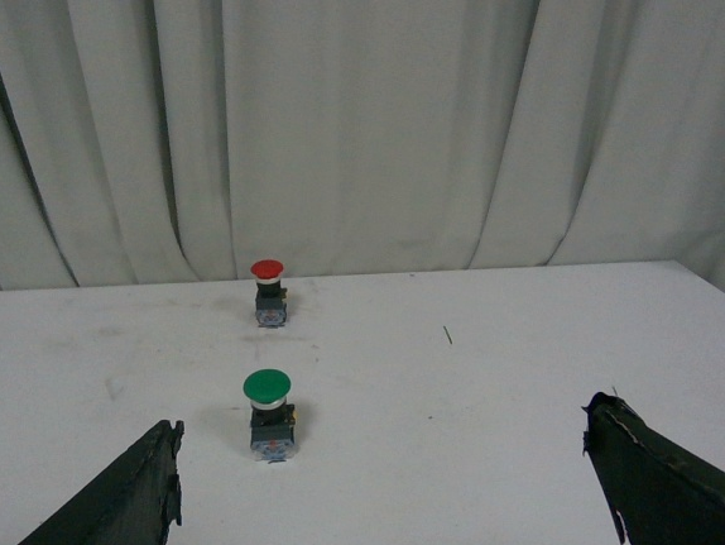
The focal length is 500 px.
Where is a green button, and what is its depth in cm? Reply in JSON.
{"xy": [265, 386], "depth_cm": 41.3}
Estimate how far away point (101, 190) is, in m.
0.630
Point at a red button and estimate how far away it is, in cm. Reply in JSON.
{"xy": [268, 268], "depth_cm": 58.7}
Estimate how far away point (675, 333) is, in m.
0.583
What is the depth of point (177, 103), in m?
0.571
